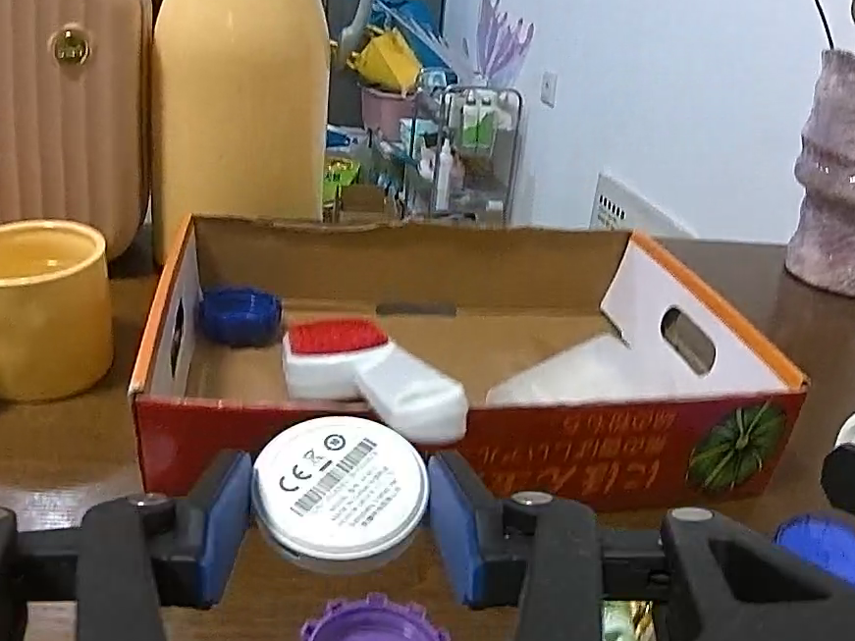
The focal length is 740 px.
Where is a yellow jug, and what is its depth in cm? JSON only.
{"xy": [239, 96], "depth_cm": 51.0}
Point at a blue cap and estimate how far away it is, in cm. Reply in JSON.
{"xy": [817, 540], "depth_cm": 29.2}
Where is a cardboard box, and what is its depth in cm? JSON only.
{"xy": [484, 304], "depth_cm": 53.4}
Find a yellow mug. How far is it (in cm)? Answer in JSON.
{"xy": [26, 295], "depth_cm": 36.5}
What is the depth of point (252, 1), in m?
0.491
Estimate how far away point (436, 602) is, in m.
0.284
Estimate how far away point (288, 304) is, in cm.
51.6
